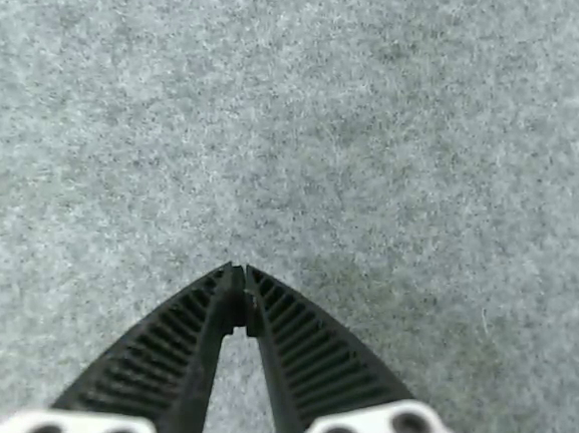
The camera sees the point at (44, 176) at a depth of 5.7 inches.
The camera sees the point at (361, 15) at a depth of 6.0 inches.
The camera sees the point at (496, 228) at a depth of 5.9 inches.
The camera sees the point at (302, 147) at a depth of 5.8 inches.
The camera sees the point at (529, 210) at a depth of 5.9 inches.
